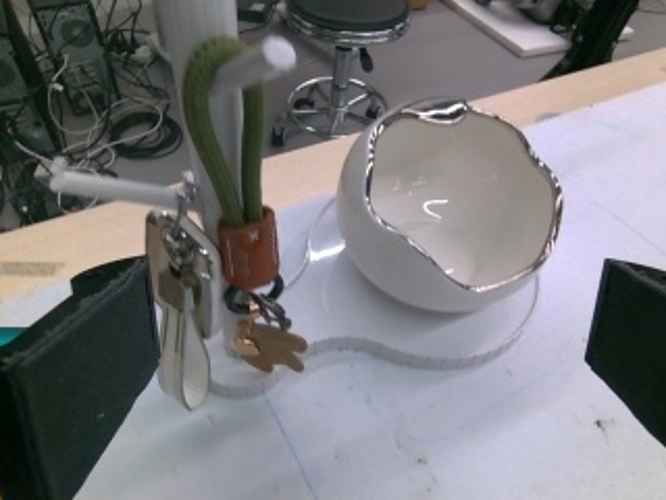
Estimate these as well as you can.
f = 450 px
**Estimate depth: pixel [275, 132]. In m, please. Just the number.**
1.442

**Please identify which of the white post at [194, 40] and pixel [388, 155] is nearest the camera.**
white post at [194, 40]

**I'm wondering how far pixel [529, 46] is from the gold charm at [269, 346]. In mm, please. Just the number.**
2204

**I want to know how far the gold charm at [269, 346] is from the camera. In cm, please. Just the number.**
23.2

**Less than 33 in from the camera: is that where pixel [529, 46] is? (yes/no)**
No.

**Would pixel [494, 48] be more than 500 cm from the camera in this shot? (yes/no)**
No.

